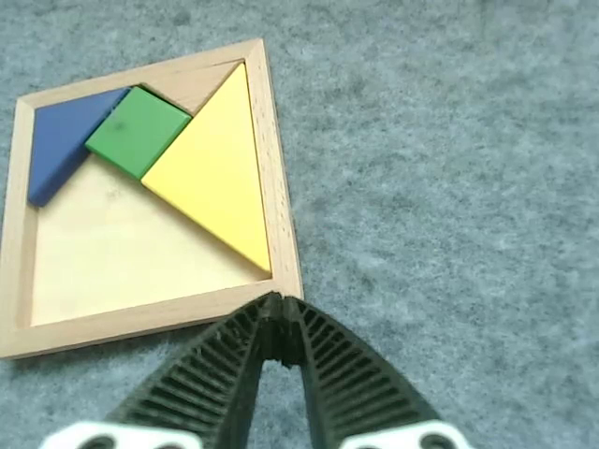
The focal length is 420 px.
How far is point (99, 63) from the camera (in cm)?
21.0
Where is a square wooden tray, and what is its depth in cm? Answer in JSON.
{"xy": [282, 207], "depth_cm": 15.9}
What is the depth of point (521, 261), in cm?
14.8
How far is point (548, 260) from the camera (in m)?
0.147
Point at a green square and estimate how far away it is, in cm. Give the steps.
Position in the image: (138, 131)
Edge pixels: (111, 161), (163, 101)
Size in pixels = √((163 - 111)² + (161 - 101)²) = 79 px
True size ≈ 3.4 cm
Depth = focal length × true size / size in pixels = 420 × 3.4 / 79 = 18.1 cm
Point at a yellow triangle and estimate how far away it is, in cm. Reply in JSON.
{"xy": [220, 172], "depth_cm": 16.7}
